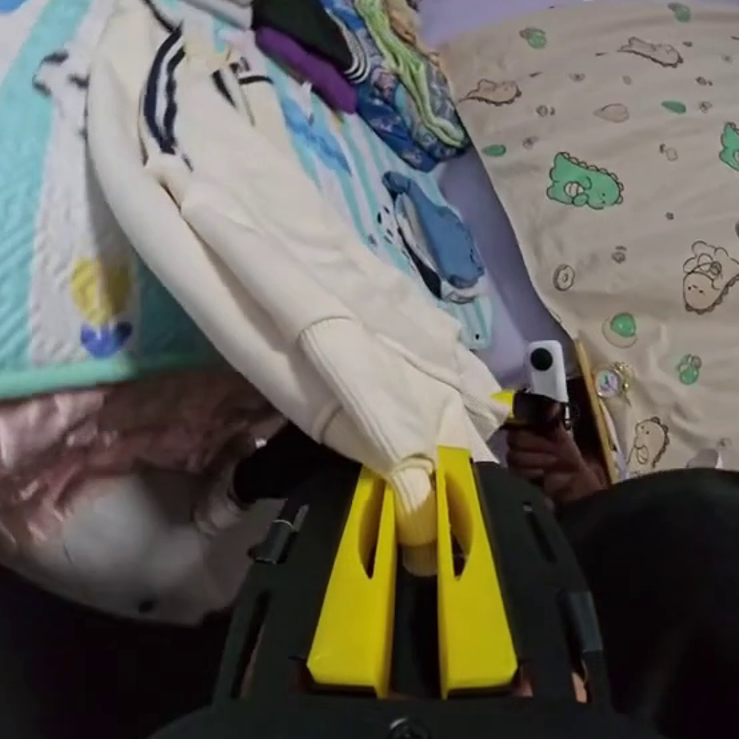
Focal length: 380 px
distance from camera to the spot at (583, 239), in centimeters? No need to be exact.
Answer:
Looks like 115 centimeters.
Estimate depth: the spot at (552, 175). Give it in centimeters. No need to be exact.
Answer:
Its depth is about 116 centimeters.
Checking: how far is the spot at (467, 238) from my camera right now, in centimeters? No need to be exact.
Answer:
The spot at (467, 238) sits about 124 centimeters away.
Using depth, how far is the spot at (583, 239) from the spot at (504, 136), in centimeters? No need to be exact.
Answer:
Straight line: 49 centimeters.
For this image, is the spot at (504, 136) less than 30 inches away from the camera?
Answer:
no
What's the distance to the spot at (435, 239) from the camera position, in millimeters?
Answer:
978 millimeters from the camera.
